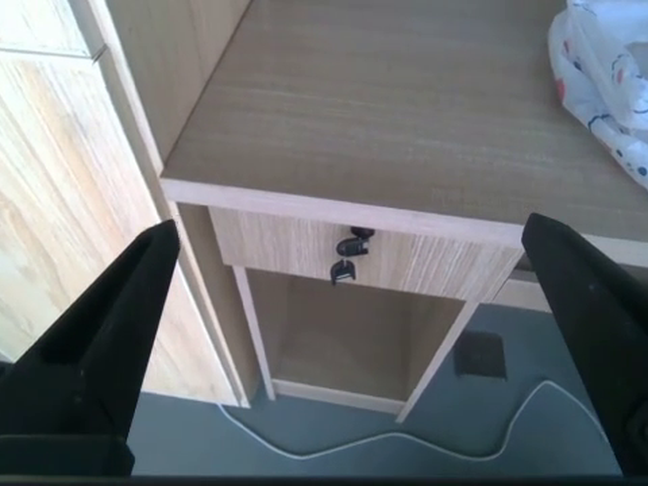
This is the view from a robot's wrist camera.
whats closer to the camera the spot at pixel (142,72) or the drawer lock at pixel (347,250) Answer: the spot at pixel (142,72)
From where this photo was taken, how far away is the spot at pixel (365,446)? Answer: about 0.940 metres
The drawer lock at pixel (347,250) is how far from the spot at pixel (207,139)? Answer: about 0.161 metres
